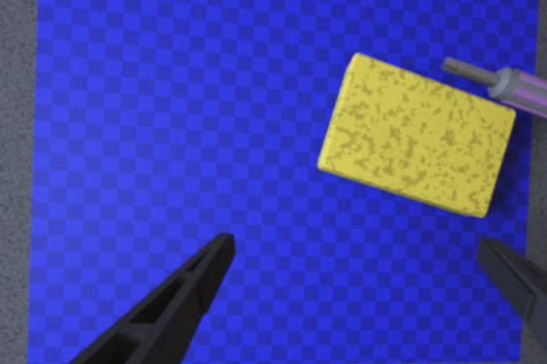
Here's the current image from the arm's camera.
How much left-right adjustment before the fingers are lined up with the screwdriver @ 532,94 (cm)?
right: 11.9

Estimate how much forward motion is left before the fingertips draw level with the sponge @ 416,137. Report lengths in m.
0.090

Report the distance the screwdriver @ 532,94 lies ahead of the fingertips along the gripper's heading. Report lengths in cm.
11.9

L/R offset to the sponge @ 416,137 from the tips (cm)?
right: 4.2

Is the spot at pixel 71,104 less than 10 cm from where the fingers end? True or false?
false

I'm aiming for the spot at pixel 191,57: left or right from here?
left

